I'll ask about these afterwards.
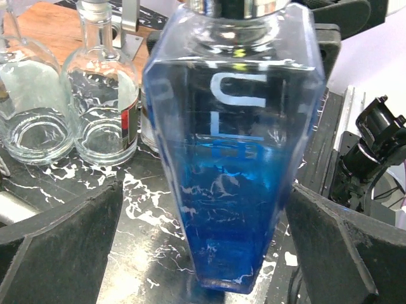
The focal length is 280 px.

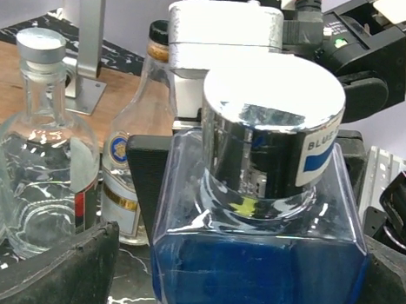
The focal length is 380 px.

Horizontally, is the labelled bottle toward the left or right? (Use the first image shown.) left
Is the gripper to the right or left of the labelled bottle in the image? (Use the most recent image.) right
